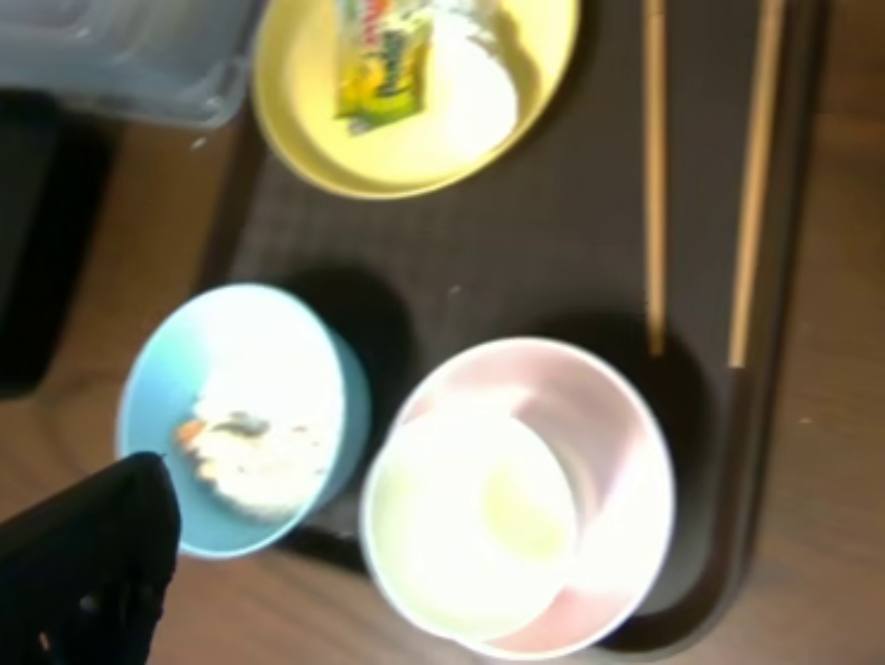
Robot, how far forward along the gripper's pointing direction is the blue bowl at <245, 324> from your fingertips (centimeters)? 25 centimeters
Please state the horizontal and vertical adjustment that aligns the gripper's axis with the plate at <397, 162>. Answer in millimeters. 78 millimeters to the left / 63 millimeters down
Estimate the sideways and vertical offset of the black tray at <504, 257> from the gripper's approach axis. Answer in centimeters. 2 centimeters to the left / 10 centimeters down
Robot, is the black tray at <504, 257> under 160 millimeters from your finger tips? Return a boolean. false
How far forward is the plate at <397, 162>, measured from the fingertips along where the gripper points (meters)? 0.31 meters
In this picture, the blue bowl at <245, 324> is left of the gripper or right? left
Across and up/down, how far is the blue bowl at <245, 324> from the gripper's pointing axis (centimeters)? 15 centimeters to the left / 13 centimeters down
